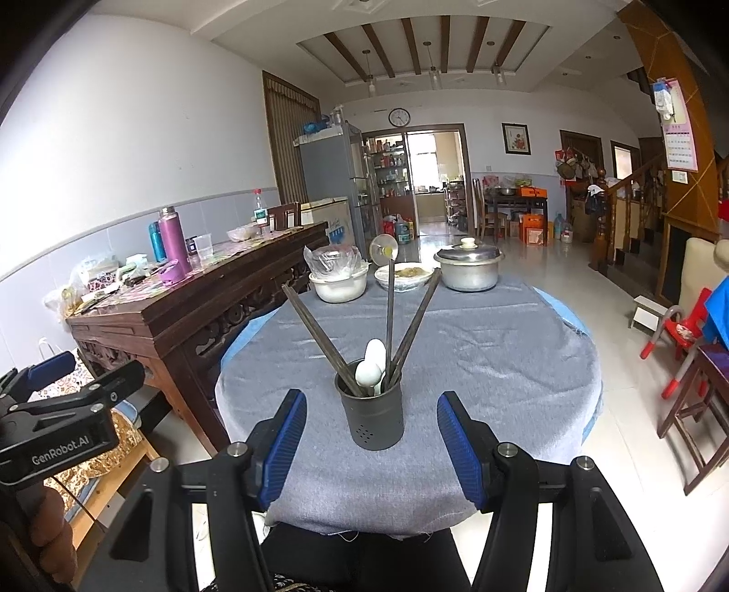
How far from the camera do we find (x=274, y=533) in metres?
0.299

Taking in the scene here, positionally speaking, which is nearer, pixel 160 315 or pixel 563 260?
pixel 160 315

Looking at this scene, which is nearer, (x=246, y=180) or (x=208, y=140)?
(x=208, y=140)

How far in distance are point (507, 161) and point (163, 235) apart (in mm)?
5082

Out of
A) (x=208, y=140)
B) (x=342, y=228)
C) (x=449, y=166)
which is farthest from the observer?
(x=449, y=166)

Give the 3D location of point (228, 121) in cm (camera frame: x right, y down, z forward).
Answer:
(-120.7, -170.3, 171.6)

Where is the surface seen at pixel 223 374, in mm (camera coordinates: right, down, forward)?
(-323, 118, 553)

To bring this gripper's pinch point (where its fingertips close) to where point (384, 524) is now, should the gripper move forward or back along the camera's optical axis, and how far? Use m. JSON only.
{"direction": "forward", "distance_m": 0.141}

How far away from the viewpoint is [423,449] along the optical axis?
1.111 ft

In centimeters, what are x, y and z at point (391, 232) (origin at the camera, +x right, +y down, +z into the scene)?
(36.7, -147.5, 451.1)

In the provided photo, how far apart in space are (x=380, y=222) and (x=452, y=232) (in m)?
1.429

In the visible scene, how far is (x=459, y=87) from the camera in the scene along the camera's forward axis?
10.889 ft

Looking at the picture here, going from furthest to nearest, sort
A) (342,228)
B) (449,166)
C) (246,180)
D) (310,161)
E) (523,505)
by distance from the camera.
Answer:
(449,166)
(310,161)
(342,228)
(246,180)
(523,505)

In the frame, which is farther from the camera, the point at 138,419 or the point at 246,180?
the point at 246,180

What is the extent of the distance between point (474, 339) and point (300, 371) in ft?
1.179

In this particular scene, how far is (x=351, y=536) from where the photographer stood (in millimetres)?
296

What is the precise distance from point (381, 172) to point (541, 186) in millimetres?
2925

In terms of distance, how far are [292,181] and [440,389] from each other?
315.9cm

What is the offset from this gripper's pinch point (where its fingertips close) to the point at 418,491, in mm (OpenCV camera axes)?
(57, 164, 154)

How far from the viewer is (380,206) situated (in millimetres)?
4410

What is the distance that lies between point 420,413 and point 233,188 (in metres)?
2.319

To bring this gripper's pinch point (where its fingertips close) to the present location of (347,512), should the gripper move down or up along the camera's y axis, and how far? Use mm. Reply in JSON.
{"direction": "down", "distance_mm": 198}

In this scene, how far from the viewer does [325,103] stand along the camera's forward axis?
3.613 meters

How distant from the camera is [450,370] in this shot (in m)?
0.478

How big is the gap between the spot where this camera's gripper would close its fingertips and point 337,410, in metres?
0.323

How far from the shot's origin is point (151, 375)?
1.765 feet

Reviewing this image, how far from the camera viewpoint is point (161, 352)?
18.32 inches
